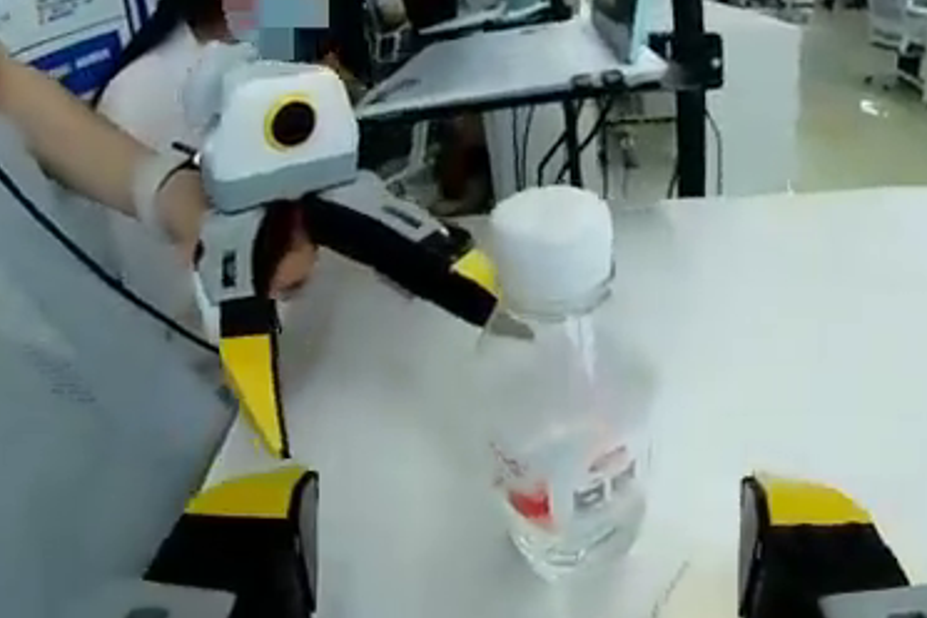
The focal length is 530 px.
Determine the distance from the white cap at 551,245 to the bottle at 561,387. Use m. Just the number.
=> 0.043
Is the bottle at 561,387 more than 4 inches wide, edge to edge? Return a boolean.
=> false
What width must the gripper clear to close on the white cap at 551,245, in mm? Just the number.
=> 30
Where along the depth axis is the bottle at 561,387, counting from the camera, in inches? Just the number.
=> 5.6
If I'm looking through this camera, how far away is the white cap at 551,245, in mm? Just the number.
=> 124
